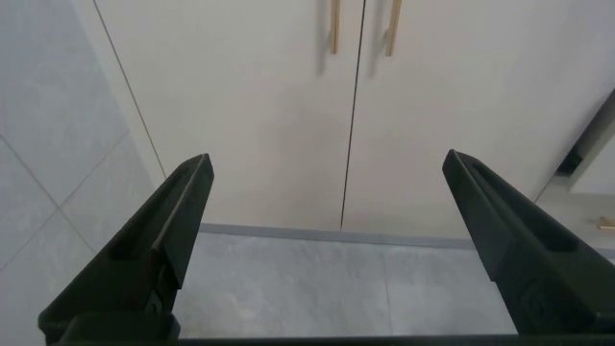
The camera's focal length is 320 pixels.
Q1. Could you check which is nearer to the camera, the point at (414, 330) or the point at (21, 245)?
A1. the point at (21, 245)

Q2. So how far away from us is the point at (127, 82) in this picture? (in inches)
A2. around 21.8 in

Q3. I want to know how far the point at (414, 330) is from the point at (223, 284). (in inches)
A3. around 18.6 in

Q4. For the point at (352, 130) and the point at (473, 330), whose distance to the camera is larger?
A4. the point at (473, 330)

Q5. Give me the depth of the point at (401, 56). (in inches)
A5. around 18.7 in

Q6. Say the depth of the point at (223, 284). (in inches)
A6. around 31.4 in

